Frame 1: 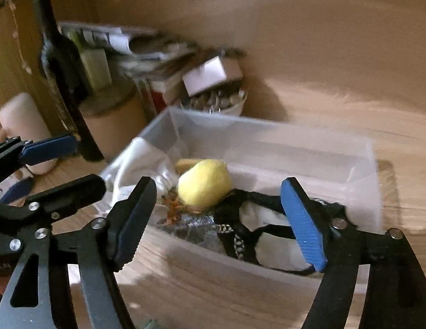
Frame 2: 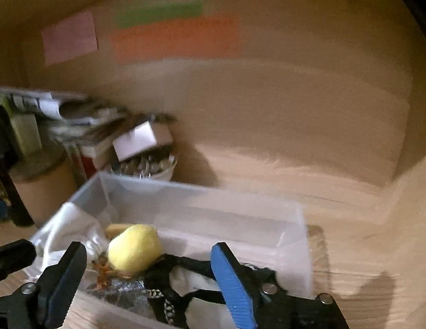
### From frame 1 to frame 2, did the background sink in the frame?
yes

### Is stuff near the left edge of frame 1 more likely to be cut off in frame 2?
yes

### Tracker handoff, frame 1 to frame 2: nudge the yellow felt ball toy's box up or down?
down

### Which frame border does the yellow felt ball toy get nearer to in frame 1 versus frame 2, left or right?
right

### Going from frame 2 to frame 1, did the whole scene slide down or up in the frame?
up

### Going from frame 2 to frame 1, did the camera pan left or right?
left

